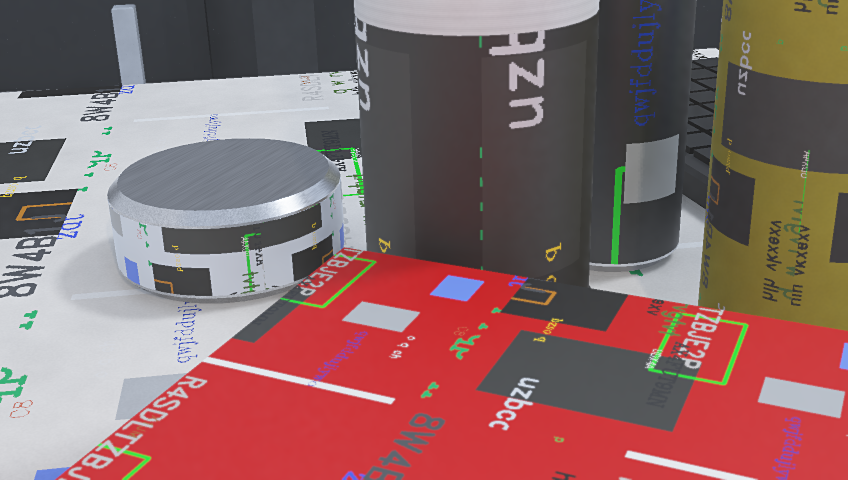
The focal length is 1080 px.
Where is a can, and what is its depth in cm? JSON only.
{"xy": [226, 219], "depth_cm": 36.3}
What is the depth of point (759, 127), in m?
0.278
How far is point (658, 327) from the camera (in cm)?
22.2
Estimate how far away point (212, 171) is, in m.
0.400
